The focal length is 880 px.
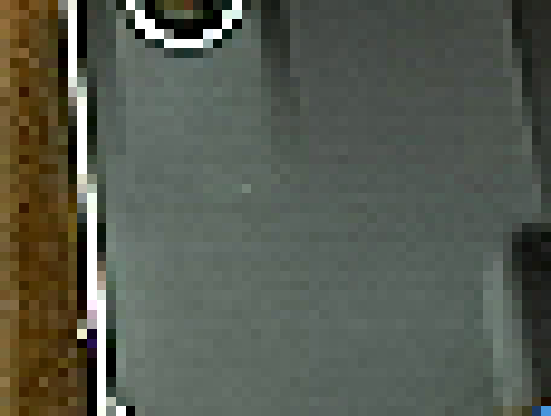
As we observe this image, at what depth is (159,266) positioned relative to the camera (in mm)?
417

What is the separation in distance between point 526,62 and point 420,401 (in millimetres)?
211

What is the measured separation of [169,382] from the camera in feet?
1.320

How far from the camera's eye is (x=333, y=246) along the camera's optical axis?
0.421m

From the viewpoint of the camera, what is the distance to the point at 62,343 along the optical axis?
706 mm

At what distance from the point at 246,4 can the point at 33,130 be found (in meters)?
0.326

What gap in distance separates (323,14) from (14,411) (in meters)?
0.415

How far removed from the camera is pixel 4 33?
2.397ft

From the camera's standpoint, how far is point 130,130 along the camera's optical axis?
432 mm

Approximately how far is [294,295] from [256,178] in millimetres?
59

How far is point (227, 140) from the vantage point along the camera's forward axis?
434 millimetres

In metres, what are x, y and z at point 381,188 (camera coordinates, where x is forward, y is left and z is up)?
(0.434, -0.053, 0.010)

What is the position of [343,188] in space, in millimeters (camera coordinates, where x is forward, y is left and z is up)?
(432, -34, 9)

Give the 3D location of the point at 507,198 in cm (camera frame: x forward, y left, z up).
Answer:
(43.1, -11.6, 0.6)

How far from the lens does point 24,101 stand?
726 mm

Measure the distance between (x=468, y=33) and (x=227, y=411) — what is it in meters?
0.227

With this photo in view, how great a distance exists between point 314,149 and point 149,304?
10.7 centimetres

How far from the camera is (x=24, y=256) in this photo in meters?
0.713
